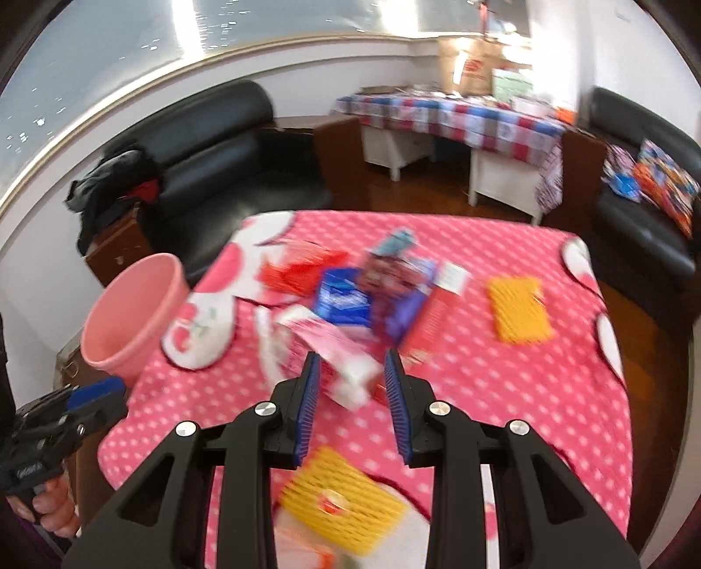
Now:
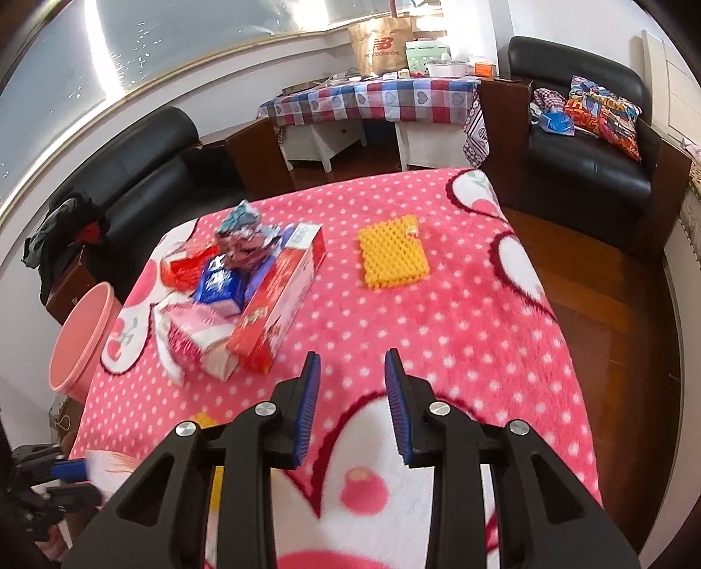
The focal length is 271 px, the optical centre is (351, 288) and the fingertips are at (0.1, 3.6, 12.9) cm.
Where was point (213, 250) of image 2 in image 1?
[334, 261]
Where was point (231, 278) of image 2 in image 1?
[368, 303]
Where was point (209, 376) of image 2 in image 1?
[333, 403]
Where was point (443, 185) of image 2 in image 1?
[556, 250]
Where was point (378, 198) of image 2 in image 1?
[502, 247]
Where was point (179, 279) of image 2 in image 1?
[285, 282]
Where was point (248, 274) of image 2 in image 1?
[389, 303]
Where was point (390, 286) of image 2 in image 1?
[517, 343]
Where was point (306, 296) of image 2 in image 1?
[440, 336]
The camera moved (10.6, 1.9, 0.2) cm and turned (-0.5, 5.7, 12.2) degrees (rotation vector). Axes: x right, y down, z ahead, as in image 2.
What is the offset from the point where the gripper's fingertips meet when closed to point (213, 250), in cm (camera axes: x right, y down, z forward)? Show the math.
Match in image 1: (334, 261)
Lens distortion: too large to triangulate
Depth ≈ 28.7 cm
Right of the camera ≈ -16.3 cm
Down from the camera ≈ -4.5 cm
From the fingertips = (right, down, depth) - fingertips = (-16.3, -4.5, 28.7) - (0.1, 3.6, 12.9) = (-16.4, -8.1, 15.8) cm
Is that point where the fingertips would close? no
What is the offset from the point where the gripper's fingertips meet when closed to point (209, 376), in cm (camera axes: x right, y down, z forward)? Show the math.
Match in image 1: (333, 403)
Lens distortion: too large to triangulate
Depth ≈ 20.7 cm
Right of the camera ≈ -12.6 cm
Down from the camera ≈ 7.7 cm
From the fingertips = (right, down, depth) - fingertips = (-12.6, 7.7, 20.7) - (0.1, 3.6, 12.9) = (-12.7, 4.1, 7.8) cm
Is that point where the fingertips would close? no
